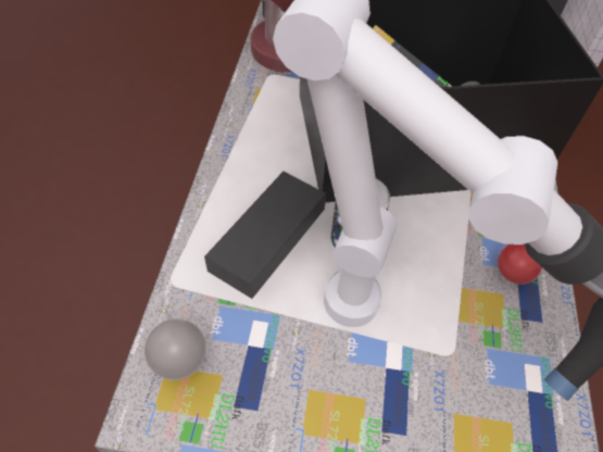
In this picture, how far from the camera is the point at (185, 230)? About 82.0 centimetres.
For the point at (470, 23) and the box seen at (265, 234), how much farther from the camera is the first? About 15.4 centimetres.
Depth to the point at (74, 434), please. About 141.5 centimetres.
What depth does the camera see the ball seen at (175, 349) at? About 63.7 centimetres.
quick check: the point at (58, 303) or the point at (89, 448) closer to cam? The point at (89, 448).
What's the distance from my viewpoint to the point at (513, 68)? About 94.9 centimetres.
